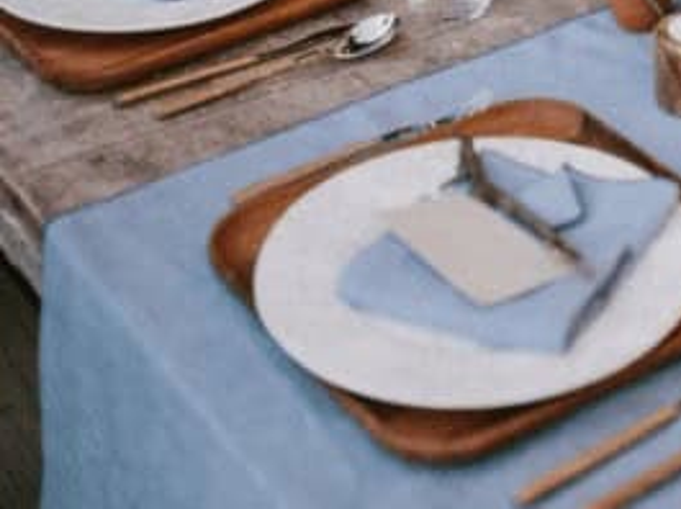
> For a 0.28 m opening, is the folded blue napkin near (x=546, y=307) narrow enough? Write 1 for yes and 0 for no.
1
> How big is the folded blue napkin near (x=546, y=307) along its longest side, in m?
Around 0.20 m, longest side.
